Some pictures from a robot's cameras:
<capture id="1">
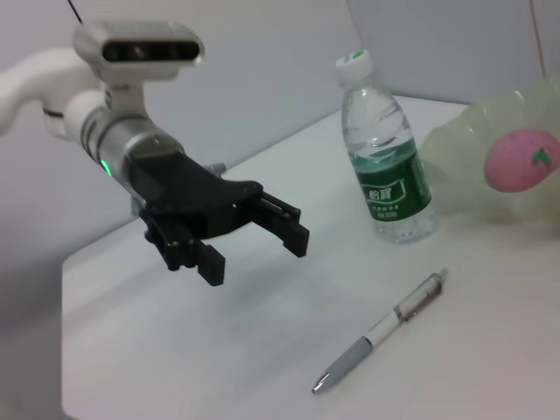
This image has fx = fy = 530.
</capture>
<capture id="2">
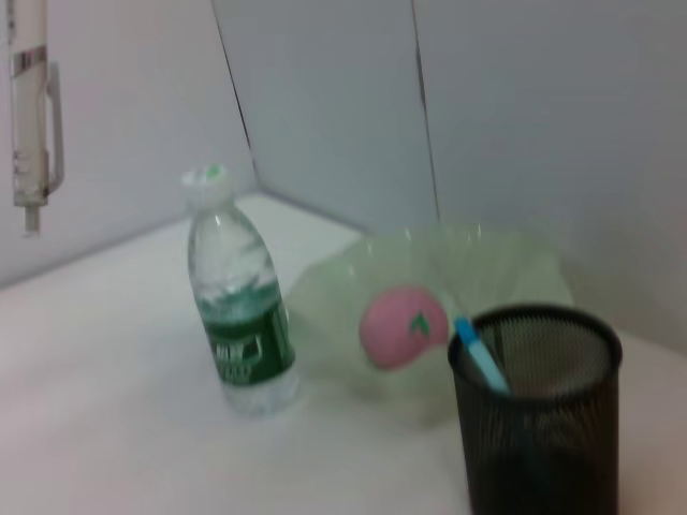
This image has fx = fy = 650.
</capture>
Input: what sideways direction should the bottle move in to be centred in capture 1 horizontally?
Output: Left
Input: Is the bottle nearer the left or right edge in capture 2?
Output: Left
